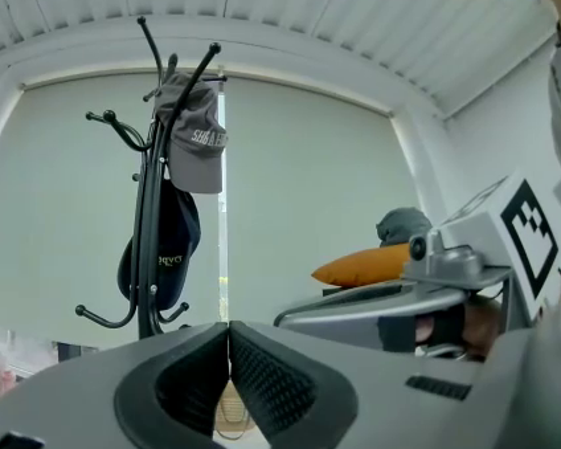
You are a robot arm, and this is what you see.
<question>Is the spot at (252, 88) or the spot at (131, 220) the nearer one? Reply in plain English.</question>
<answer>Out of the spot at (252, 88) and the spot at (131, 220), closest to the camera is the spot at (131, 220).</answer>
<question>Is the spot at (332, 198) or the spot at (64, 201) the nearer one? Reply in plain English.</question>
<answer>Out of the spot at (332, 198) and the spot at (64, 201), closest to the camera is the spot at (64, 201).</answer>
<question>Is the spot at (208, 204) or the spot at (289, 150) the nearer one? Reply in plain English.</question>
<answer>Out of the spot at (208, 204) and the spot at (289, 150), closest to the camera is the spot at (208, 204).</answer>
<question>What is the Euclidean distance between the spot at (144, 86) and the spot at (332, 198)? Reply in plain English.</question>
<answer>Going straight from the spot at (144, 86) to the spot at (332, 198) covers 149.8 cm.</answer>
<question>how far away is the spot at (144, 86) from the camera in this shot
Reply in plain English.</question>
<answer>The spot at (144, 86) appears at a camera distance of 101.1 cm.</answer>
